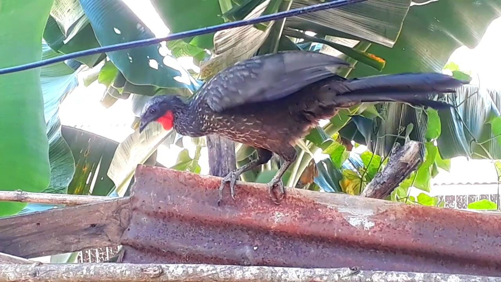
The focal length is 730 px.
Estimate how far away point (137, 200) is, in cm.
121.4
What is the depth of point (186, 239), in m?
1.196
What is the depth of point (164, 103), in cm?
163.8
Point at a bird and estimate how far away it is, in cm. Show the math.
Pixel: (282, 105)
Endpoints: (139, 128), (467, 83)
Size in pixels = sqrt((467 - 139)^2 + (128 - 83)^2) = 331 px
Actual size ≈ 67.0 cm
Distance = focal length * actual size / size in pixels = 730 * 67.0 / 331 = 147.8 cm
